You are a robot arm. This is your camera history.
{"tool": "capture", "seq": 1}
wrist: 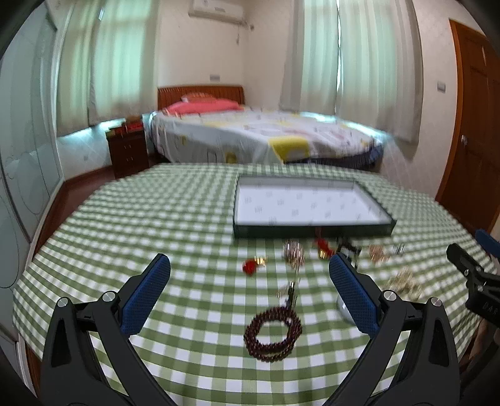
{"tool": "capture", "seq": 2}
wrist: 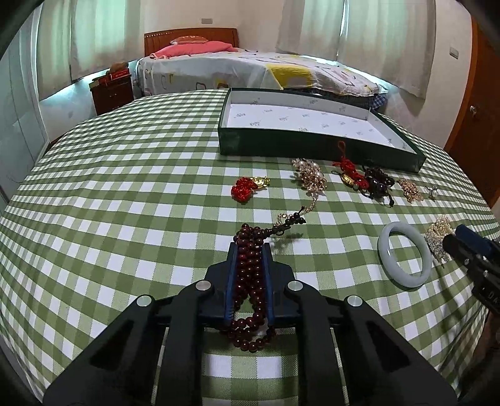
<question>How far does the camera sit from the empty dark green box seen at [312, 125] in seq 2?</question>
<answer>approximately 12 inches</answer>
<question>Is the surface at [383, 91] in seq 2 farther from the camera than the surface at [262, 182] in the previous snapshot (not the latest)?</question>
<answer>yes</answer>
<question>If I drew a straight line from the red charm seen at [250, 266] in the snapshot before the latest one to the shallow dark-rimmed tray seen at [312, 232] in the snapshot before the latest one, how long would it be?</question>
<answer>approximately 5 inches</answer>
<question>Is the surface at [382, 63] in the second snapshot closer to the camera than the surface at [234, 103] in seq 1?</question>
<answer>yes</answer>
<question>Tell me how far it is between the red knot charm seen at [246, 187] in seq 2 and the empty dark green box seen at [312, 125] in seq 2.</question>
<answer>approximately 8 inches</answer>
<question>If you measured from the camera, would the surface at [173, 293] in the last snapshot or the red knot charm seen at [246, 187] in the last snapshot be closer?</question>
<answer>the surface at [173, 293] in the last snapshot</answer>
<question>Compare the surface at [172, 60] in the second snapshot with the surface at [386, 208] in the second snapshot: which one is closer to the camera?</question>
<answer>the surface at [386, 208] in the second snapshot</answer>
